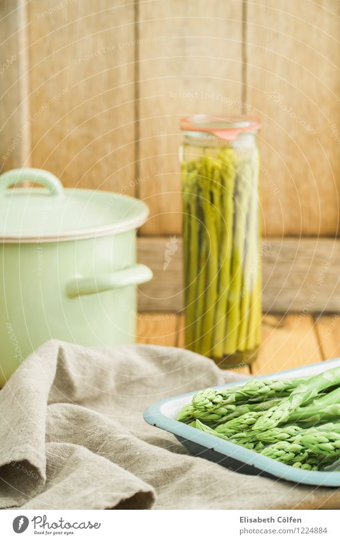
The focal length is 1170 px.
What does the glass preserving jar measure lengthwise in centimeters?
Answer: ~21.2 cm
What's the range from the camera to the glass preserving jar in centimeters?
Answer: ~98.2 cm
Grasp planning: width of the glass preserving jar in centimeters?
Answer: ~6.3 cm
